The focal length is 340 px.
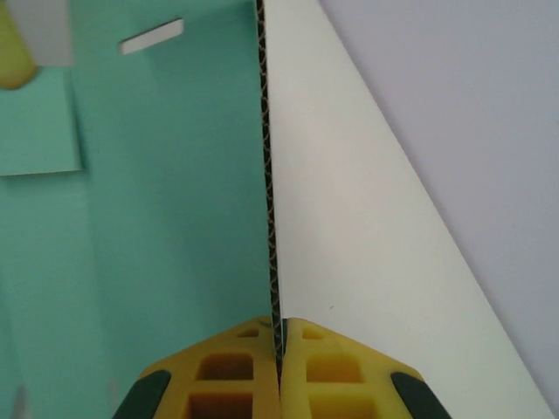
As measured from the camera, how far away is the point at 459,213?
1.606 ft

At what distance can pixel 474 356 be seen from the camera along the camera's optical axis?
427 mm

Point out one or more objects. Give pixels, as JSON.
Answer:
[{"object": "paper box", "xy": [175, 217]}]

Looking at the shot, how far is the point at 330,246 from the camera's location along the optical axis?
34.3 cm

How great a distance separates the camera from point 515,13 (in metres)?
0.365

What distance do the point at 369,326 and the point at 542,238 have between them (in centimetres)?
27.2

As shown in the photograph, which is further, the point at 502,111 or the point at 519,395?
the point at 519,395

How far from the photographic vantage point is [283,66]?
40.0cm

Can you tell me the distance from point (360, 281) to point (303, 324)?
278 millimetres

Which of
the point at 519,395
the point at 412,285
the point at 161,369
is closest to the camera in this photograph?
the point at 161,369

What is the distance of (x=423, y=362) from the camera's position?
36.5 centimetres

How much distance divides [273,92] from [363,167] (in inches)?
5.69

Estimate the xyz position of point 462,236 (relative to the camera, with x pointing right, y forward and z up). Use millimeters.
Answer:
(267, 499, -40)

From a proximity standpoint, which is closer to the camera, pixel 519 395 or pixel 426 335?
pixel 426 335

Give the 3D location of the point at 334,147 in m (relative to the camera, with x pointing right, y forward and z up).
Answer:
(0.063, 0.405, 0.072)

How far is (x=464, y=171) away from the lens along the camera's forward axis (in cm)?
46.2

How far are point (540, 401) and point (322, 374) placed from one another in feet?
1.968

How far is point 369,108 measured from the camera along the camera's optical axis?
48.6 cm
